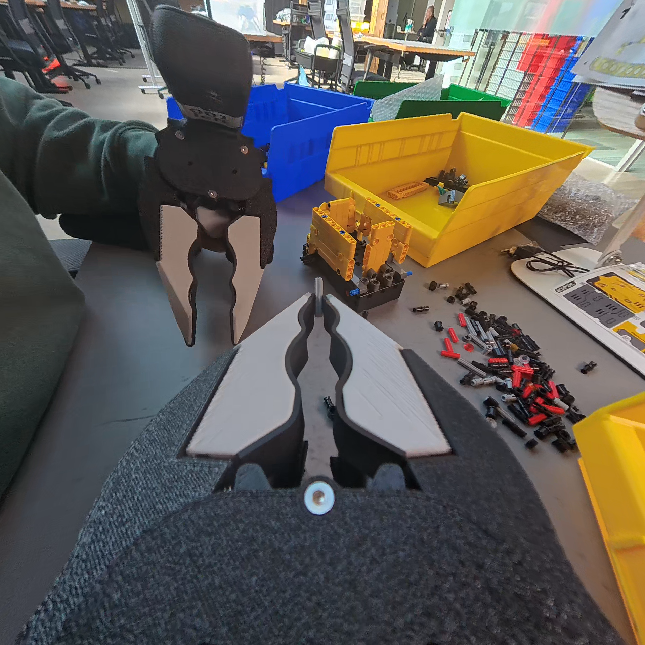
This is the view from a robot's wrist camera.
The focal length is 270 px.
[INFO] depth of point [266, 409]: 73 mm
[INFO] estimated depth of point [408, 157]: 454 mm
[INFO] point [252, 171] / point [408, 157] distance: 354 mm
